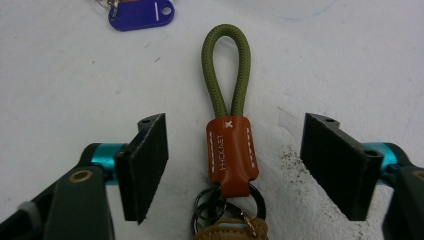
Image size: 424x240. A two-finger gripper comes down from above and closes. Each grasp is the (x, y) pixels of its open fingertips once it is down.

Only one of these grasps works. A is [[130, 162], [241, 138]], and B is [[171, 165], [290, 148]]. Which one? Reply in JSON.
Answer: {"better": "B", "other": "finger_hits_object"}

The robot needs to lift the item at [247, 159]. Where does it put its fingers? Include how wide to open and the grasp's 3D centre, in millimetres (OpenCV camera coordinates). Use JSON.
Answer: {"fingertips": [[186, 163], [275, 155]], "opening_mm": 46, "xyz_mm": [10, 21, 114]}

